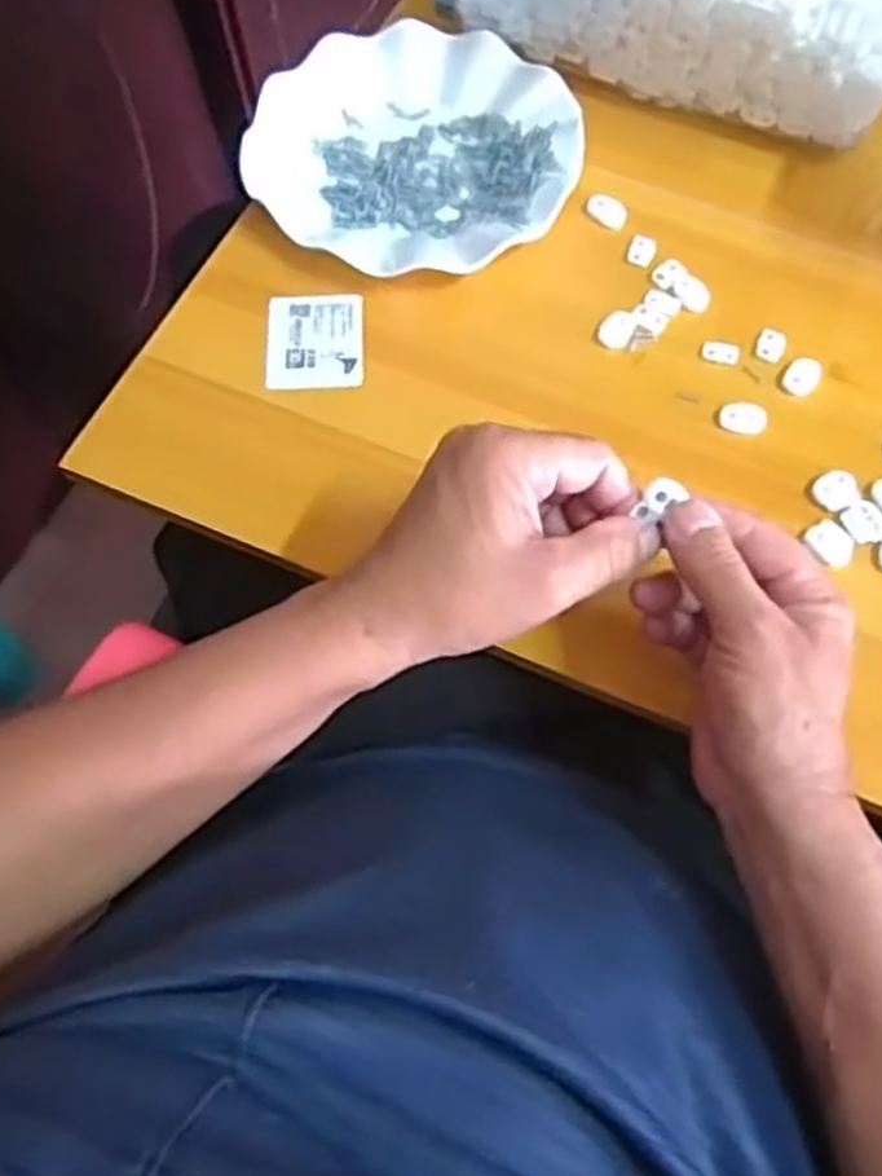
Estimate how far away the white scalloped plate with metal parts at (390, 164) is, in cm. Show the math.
Edge pixels: (239, 149), (583, 149)
True span ≈ 19.7 cm
Apparent span = 583 - 239 = 344 px
Focal length ≈ 990 px
Distance from the camera = focal length * true span / apparent span = 990 * 19.7 / 344 = 56.7 cm
